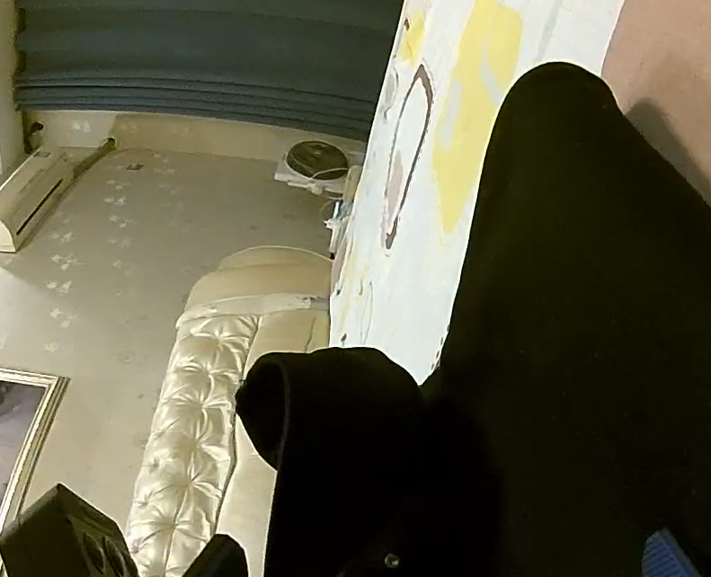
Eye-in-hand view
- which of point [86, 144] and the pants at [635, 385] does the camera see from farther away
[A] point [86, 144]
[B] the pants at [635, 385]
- A
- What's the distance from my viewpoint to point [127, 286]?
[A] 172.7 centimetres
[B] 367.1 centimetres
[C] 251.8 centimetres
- C
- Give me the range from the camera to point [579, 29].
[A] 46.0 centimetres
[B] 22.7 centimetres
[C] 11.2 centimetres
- B
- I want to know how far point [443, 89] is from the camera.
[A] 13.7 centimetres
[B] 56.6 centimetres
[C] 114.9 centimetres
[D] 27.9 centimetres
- B
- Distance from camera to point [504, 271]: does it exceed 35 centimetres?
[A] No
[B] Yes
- A
